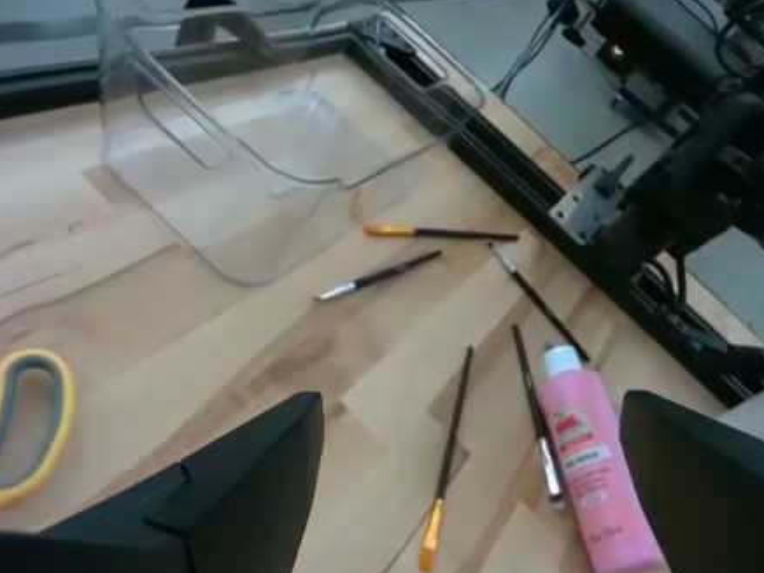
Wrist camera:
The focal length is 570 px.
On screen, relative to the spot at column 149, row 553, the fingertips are higher.
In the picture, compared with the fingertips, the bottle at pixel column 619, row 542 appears lower.
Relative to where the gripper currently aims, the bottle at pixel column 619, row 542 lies 0.110 m right and 0.196 m down.
